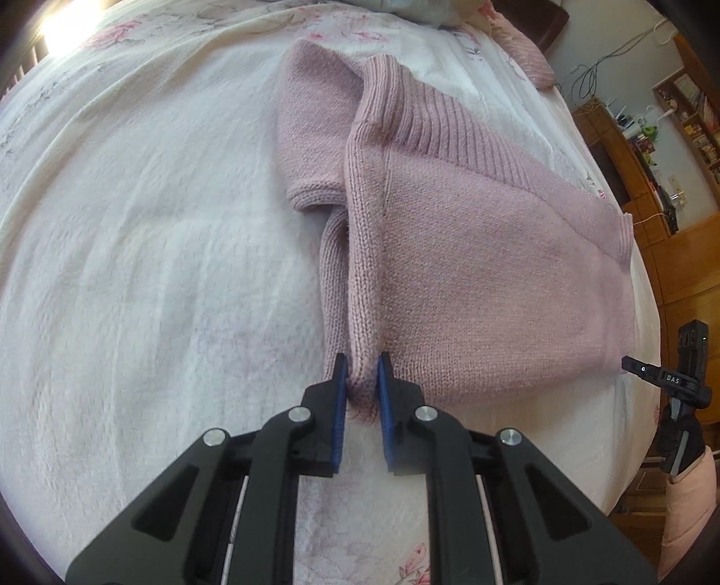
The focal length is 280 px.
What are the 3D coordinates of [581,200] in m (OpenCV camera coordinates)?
(0.256, -0.113, 0.231)

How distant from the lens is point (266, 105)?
0.16 m

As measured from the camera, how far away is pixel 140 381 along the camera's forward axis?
0.10 metres

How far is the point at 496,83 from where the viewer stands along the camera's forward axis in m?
0.33

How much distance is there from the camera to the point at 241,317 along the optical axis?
0.12 m

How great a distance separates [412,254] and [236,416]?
114 mm

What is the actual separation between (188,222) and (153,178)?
45mm

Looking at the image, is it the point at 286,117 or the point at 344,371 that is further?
the point at 286,117

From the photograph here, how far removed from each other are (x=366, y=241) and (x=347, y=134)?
81 millimetres

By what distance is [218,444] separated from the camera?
0.06m

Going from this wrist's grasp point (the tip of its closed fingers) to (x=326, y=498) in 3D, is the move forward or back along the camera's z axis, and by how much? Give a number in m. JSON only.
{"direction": "back", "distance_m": 0.020}

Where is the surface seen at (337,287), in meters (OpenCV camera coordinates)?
(-0.011, -0.005, 0.135)

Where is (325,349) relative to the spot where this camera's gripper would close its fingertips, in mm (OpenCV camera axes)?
(-17, -10, 1)

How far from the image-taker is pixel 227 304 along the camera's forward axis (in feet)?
0.40

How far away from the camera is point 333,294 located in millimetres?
134

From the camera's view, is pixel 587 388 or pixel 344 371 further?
pixel 587 388

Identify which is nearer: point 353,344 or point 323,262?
point 353,344

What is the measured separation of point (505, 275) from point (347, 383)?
11.2cm

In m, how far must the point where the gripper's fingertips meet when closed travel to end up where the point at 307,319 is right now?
0.04

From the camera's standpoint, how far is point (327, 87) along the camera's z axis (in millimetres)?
157

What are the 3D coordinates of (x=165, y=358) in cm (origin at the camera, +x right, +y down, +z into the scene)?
(-9.2, 2.9, 10.5)

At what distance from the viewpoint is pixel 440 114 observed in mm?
162

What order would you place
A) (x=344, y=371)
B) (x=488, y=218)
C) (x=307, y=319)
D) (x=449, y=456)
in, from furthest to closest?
(x=488, y=218) > (x=307, y=319) > (x=344, y=371) > (x=449, y=456)

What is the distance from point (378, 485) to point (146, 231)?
0.18 metres

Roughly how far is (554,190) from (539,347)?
6.52 inches

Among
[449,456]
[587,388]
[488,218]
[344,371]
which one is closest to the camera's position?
[449,456]

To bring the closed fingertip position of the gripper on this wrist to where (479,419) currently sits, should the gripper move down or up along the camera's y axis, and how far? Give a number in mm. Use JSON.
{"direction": "down", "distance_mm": 40}
